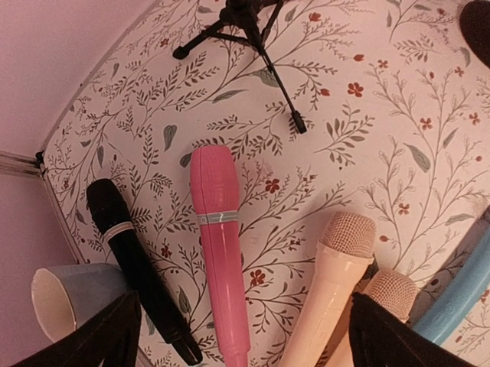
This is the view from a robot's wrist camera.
If this photo were printed as a transparency, would the cup at pixel (x=70, y=293) appear on the right or left when viewed face-up?
Answer:
Left
The cup at pixel (x=70, y=293) would vanish from the frame earliest under a pan in which direction, left or right?
Answer:
Right
Is the gripper's right side, from the camera's view, the side facing the black mic at pixel (x=111, y=217)?
Answer:
No
